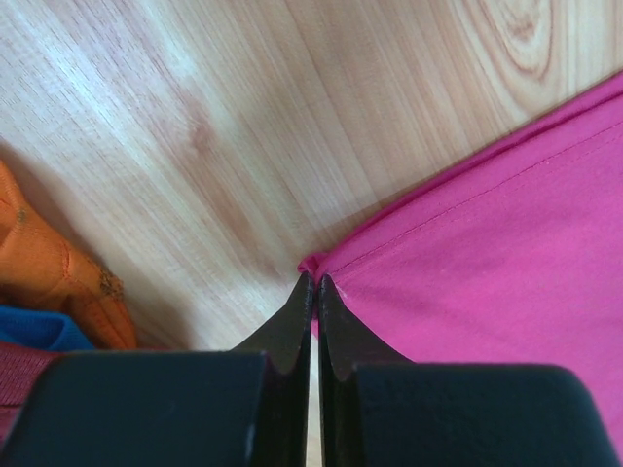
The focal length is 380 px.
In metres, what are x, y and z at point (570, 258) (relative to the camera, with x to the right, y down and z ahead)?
(0.122, 0.011, 0.181)

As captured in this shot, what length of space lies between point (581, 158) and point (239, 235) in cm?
14.0

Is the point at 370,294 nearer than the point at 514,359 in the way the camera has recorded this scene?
Yes

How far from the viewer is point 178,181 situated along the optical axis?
125mm

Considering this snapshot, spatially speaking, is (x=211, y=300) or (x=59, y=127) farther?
(x=211, y=300)

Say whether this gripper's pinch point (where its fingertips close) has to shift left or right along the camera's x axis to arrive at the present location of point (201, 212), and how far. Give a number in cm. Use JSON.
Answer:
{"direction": "left", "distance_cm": 3.9}

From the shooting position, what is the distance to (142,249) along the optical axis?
13.2 cm

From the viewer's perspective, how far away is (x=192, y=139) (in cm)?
12.0

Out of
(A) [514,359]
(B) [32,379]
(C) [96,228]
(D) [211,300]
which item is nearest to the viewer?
(B) [32,379]

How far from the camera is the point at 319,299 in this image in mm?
119

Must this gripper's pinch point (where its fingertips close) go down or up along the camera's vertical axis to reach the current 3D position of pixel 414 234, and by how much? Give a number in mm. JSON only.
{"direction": "up", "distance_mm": 21}

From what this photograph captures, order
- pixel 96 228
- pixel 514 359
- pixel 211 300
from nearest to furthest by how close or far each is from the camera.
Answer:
pixel 96 228, pixel 211 300, pixel 514 359

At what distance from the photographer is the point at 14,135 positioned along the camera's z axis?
108 millimetres

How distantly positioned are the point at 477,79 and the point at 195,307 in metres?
0.134

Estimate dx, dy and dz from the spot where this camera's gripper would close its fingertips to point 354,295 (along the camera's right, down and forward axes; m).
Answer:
(0.017, 0.005, 0.012)

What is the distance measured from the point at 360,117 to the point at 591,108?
0.310 feet

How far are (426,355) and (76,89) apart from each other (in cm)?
18.4

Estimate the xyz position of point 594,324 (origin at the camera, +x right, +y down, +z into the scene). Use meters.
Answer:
(0.155, 0.050, 0.211)

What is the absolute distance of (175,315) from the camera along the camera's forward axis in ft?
0.483

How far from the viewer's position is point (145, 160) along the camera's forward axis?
11.9 centimetres

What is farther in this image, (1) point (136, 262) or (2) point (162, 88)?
(1) point (136, 262)

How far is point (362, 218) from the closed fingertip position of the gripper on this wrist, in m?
0.033

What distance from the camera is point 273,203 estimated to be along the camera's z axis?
0.136 m

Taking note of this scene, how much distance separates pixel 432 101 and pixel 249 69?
0.064 m

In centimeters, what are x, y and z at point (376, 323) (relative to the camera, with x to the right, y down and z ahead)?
(2.6, 4.0, 17.2)

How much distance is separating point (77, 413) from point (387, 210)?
0.129 m

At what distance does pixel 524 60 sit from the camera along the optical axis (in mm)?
134
